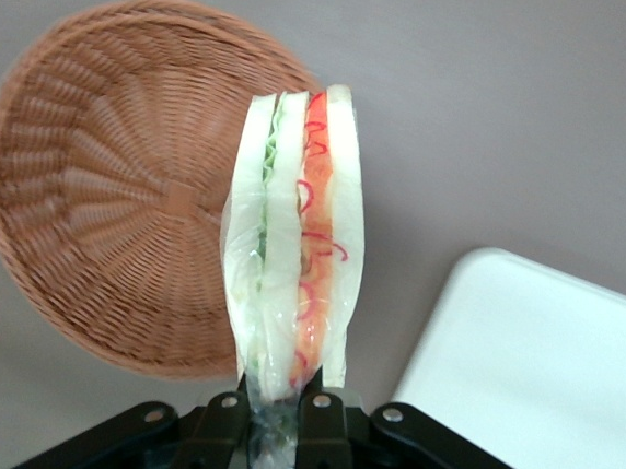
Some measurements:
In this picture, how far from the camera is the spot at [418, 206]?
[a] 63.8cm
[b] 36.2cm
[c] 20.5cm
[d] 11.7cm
b

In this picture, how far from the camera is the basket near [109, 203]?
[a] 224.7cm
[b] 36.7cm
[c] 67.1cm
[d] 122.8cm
b

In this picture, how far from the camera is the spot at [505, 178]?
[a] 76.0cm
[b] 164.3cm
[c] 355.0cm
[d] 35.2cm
d

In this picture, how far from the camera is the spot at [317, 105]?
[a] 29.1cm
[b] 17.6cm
b

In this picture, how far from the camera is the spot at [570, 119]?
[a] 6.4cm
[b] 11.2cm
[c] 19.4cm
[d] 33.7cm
d

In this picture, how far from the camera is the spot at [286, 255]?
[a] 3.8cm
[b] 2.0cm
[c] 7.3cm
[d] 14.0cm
d

